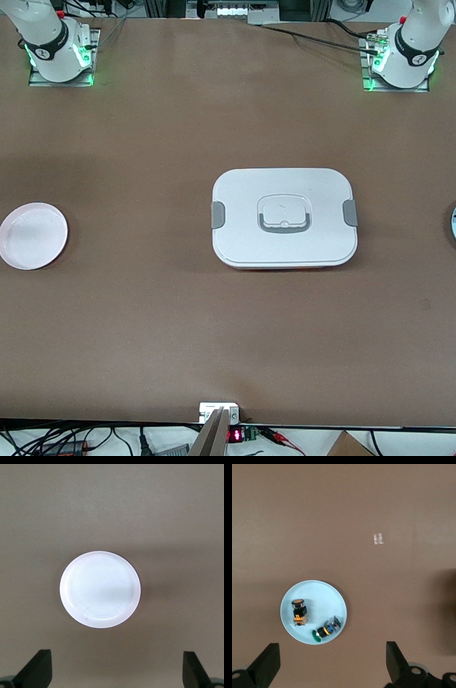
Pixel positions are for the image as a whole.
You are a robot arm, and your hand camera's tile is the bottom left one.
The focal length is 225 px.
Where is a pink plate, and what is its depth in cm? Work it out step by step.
Location: (99, 589)
Edges: (59, 589), (140, 589)
Span in pixels = 140 − 59 = 81 px
True span ≈ 18.7 cm
Distance from the camera = focal length × true span ÷ span in pixels = 225 × 18.7 ÷ 81 = 51.9 cm
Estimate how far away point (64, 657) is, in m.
0.57
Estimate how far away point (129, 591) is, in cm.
53.4
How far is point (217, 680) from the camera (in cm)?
59.3
